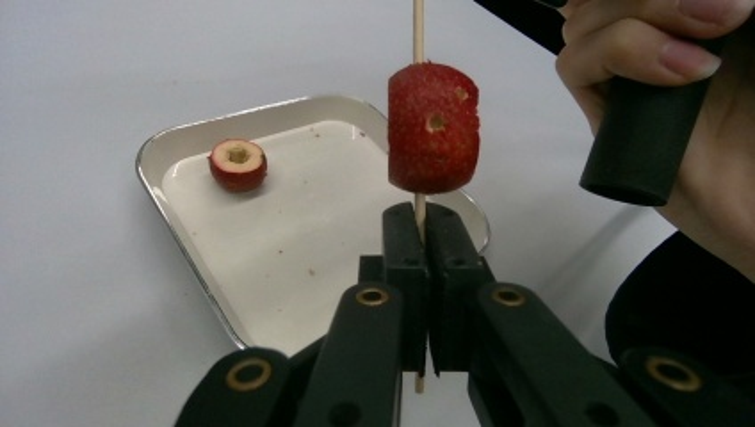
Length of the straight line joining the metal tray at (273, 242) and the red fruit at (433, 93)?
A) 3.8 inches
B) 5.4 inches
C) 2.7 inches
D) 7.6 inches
B)
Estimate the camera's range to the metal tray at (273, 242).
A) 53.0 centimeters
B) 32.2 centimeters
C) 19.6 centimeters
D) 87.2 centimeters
C)
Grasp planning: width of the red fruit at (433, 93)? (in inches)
0.8 inches
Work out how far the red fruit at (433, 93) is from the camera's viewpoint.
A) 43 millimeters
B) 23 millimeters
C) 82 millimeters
C)
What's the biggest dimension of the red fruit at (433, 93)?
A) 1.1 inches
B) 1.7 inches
A)
